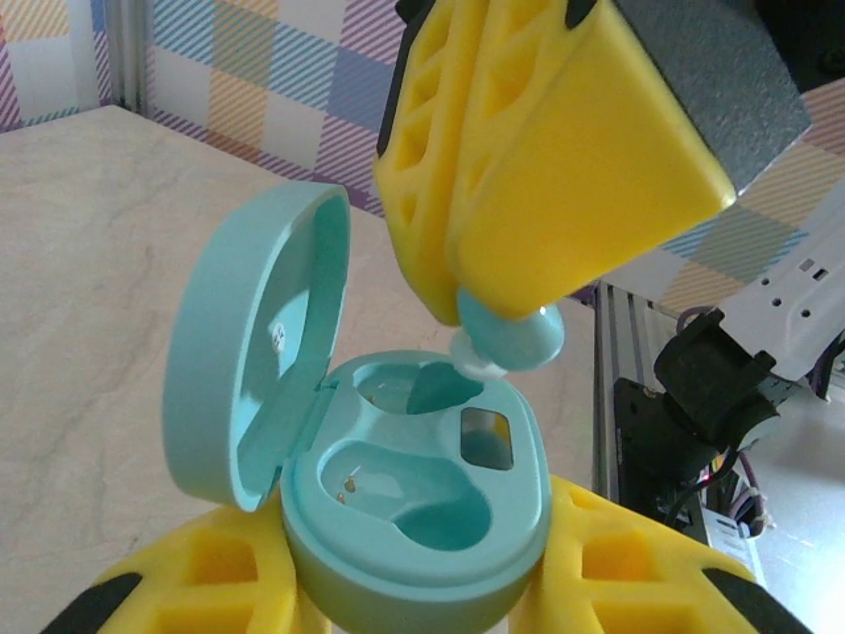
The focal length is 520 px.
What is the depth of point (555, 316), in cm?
8.2
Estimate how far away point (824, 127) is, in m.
0.567
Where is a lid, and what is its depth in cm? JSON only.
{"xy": [251, 317], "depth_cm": 5.3}
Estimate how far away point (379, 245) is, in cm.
62.8
